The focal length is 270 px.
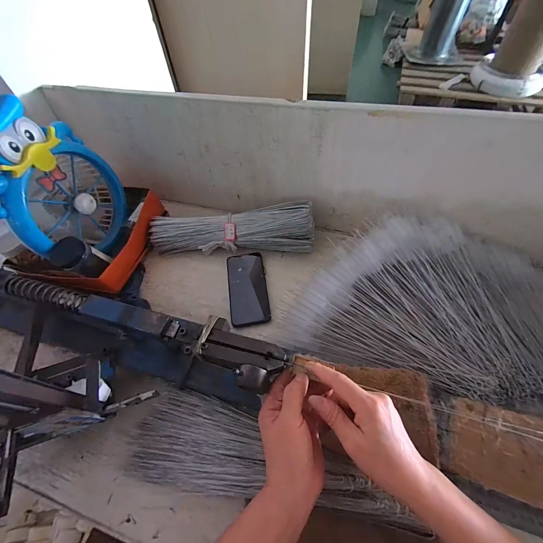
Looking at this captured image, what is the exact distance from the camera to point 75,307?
38.2cm

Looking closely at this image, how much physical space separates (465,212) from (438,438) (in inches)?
14.53

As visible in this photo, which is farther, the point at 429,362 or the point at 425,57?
the point at 425,57

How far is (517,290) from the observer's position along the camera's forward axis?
0.48m

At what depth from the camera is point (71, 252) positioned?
47.3 centimetres

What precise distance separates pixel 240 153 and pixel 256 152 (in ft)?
0.11

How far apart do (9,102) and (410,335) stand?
0.71m

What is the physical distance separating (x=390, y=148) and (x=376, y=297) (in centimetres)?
24.9

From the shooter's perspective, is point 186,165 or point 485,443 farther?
point 186,165

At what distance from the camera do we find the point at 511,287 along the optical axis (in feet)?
1.58

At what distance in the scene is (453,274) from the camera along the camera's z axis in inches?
18.63

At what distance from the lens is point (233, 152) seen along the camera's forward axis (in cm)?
55.4

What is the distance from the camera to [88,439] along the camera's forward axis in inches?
16.64

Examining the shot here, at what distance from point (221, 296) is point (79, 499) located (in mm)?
360

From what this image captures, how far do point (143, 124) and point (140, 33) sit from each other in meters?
0.38

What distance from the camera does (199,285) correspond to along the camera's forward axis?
57.7cm

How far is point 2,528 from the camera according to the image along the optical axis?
540mm

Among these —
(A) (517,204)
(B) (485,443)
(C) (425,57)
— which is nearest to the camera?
(B) (485,443)

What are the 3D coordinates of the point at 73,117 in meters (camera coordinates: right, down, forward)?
(-0.418, -0.325, 0.579)

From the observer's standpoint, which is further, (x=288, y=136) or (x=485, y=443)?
(x=288, y=136)

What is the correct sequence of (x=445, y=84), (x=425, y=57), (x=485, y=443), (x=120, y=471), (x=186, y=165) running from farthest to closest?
(x=425, y=57), (x=445, y=84), (x=186, y=165), (x=120, y=471), (x=485, y=443)

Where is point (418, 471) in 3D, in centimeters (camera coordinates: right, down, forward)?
(13.4, 18.3, 25.0)

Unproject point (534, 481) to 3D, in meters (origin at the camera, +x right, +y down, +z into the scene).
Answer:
(0.320, 0.257, 0.334)
